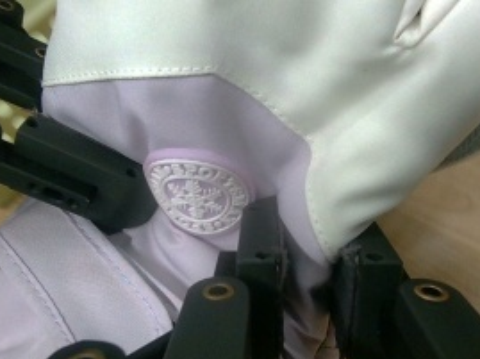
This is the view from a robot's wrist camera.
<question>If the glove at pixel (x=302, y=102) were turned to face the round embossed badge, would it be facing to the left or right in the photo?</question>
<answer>Left.</answer>
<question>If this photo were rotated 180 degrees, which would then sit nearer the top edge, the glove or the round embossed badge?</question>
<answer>The round embossed badge.</answer>
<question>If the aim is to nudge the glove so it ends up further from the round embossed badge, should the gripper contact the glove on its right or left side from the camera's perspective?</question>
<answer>Left.</answer>
